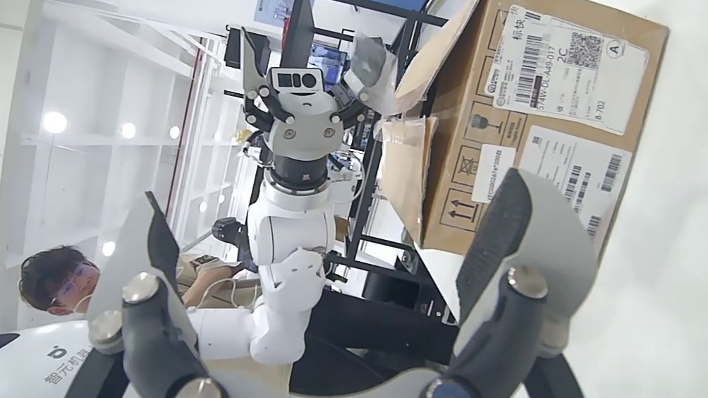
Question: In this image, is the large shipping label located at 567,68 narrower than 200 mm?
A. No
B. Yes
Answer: B.

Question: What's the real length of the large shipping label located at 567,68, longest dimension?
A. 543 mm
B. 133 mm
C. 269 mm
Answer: B.

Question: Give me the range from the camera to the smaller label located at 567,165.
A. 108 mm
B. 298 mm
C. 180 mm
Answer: B.

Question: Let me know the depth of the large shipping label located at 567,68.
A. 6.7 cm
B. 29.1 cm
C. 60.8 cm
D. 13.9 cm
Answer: B.

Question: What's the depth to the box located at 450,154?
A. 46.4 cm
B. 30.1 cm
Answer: B.

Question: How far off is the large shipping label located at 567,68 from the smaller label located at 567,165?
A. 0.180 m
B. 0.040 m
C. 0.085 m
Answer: C.

